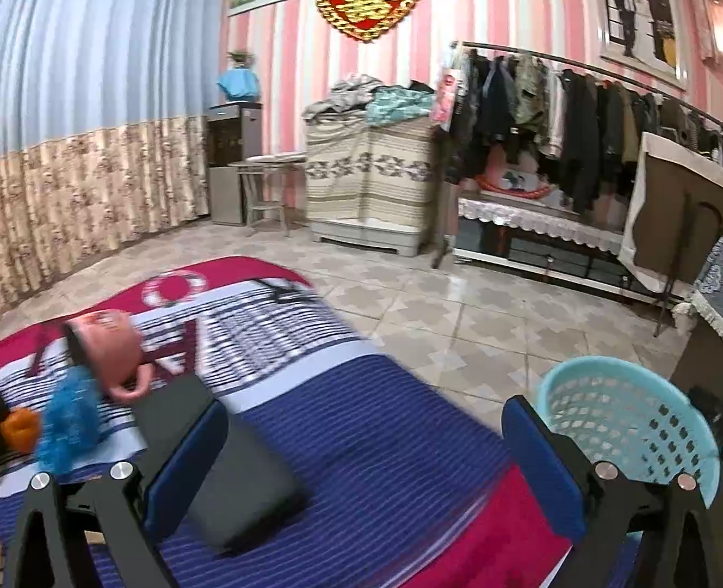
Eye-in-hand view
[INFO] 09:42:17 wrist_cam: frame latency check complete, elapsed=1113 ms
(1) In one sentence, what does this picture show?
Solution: It shows a robot gripper's view over a bed with assorted items on it, in a room with a clothes rack, curtains and a plastic basket.
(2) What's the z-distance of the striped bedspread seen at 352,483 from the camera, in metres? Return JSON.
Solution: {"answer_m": 0.20}
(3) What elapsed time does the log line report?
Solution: 1113 ms
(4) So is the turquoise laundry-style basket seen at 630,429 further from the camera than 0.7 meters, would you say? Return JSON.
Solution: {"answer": false}
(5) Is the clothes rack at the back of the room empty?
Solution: No, clothes hang on it.
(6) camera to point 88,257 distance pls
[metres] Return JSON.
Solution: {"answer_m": 1.84}
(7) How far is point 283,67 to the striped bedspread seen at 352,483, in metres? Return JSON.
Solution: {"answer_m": 2.90}
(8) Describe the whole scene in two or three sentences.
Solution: A bedroom with a tiled floor and striped pink and white walls is seen from above a bed, with two dark gripper jaws at the bottom of the view. The bed has a blue, white and red patterned cover with a pink mug, a blue plastic bag and a dark flat item on it, and a light blue plastic basket stands to the right. Clothes hang on a rack along the back wall, and long curtains cover the left side.
